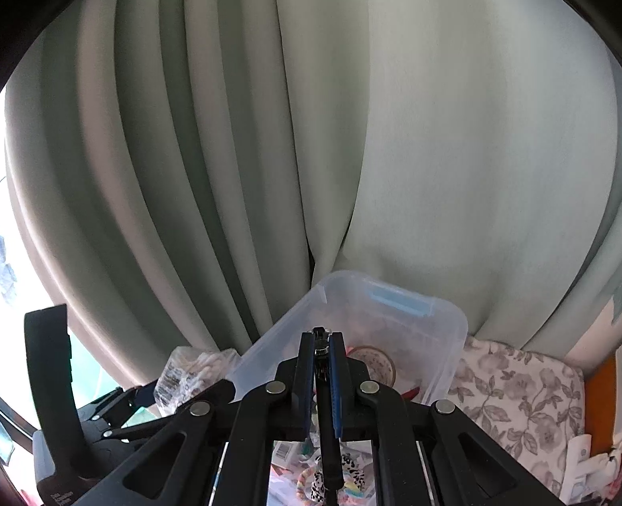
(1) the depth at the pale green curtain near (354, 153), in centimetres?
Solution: 31.9 centimetres
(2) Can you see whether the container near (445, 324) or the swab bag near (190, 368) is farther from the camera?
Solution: The container
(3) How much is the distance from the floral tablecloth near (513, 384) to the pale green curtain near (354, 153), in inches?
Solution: 18.9 inches
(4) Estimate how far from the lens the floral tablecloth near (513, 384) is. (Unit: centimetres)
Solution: 27.7 centimetres
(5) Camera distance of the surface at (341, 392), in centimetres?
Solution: 7.2 centimetres
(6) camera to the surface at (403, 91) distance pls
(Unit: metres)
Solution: 0.200 metres
